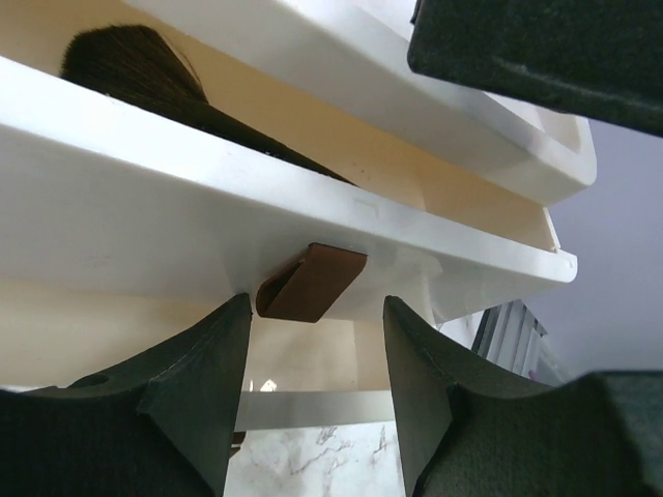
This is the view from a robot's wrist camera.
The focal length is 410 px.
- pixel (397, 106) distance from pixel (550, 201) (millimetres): 107
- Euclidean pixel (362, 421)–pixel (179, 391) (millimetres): 115
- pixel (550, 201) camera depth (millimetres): 185
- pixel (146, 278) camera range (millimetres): 128
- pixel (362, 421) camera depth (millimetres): 177
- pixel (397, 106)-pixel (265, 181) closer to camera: pixel (265, 181)
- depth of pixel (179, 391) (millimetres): 80
